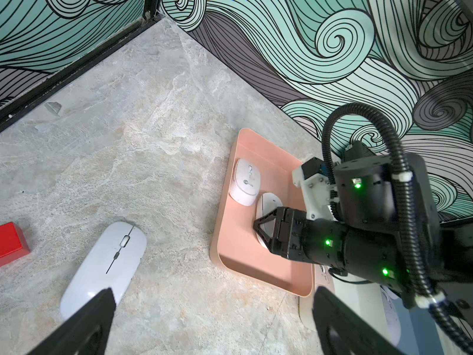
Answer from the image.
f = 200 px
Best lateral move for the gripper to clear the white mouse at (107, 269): right.
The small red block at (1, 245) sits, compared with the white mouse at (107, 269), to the left in the photo.
